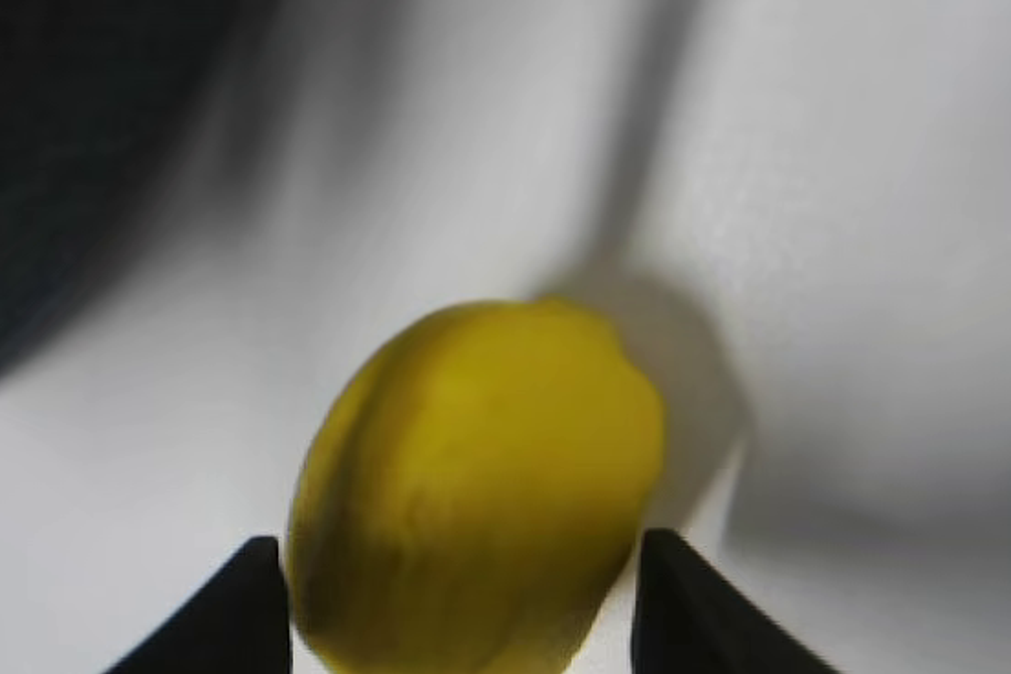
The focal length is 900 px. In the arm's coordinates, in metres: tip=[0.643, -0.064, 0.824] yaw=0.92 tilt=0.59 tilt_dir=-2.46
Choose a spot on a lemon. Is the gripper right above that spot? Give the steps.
Lemon: pixel (478, 506)
Spot straight below the gripper: (580, 495)
Gap right in the image ≈ 0.008 m, ignoring height (the point only appears left of the landing spot because of the viewpoint)
Gap up in the image ≈ 0.017 m
Image right, in the arm's axes = (cos(yaw), sin(yaw)) = (cos(0.92), sin(0.92)) = (0.606, 0.796)
Image up, in the arm's axes = (-sin(yaw), cos(yaw)) = (-0.796, 0.606)
Move = gap right * image right + gap up * image up = 0.008 * (0.606, 0.796) + 0.017 * (-0.796, 0.606) = (-0.009, 0.017) m
Goal = tip + move = (0.643, -0.064) + (-0.009, 0.017) = (0.634, -0.047) m
Length of the move = sqrt((-0.009)^2 + 0.017^2) = 0.019 m
Lined up (within 0.02 m)? 0.019 < 0.02, so yes
